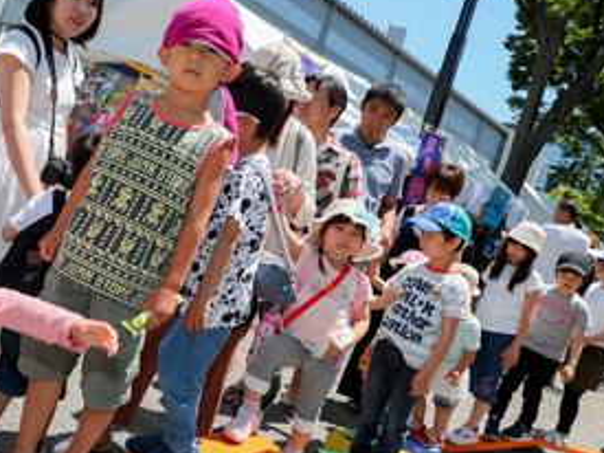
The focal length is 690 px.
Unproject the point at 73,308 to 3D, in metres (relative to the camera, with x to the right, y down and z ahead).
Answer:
(-0.75, 0.27, 2.20)

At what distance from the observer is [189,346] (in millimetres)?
2494

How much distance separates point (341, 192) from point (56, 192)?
6.75 ft

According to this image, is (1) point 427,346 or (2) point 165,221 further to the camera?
(1) point 427,346

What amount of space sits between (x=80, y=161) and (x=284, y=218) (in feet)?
3.11

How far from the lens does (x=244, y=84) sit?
293 cm

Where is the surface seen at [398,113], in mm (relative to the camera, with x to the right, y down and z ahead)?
(588, -722, 4475)

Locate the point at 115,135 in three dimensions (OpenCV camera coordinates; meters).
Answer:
(-0.63, -0.30, 2.23)

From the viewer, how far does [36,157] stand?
2680 millimetres

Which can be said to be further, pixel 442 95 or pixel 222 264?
pixel 442 95

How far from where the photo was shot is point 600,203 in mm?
23893

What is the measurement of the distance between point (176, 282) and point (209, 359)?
0.47 meters

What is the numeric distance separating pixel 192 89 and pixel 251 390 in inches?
65.1

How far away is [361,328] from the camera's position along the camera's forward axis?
3.41 metres

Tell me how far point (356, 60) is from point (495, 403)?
2580 cm

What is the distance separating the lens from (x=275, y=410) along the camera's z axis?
4851mm

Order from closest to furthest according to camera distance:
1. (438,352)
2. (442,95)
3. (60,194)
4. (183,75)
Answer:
(183,75) < (60,194) < (438,352) < (442,95)

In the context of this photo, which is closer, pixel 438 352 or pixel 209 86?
pixel 209 86

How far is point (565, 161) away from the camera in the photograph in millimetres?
25444

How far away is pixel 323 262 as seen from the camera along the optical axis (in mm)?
3412

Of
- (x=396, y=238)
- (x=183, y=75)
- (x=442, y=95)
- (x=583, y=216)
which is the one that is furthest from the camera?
(x=583, y=216)

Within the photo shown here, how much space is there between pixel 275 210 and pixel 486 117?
129ft

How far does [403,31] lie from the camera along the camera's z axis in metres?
66.2
